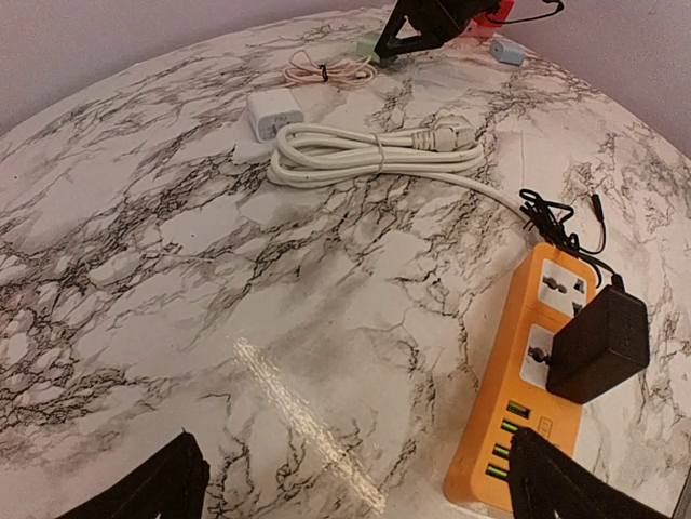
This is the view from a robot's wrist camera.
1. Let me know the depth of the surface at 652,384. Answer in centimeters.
It's about 18.8 centimeters away.
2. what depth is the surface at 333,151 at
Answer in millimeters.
Around 254 millimeters.
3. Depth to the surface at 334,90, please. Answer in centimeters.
35.0 centimeters.
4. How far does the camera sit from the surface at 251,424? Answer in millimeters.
The depth is 163 millimeters.
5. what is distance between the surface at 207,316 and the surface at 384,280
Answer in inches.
About 4.2 inches.
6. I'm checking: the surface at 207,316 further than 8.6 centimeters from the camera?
yes
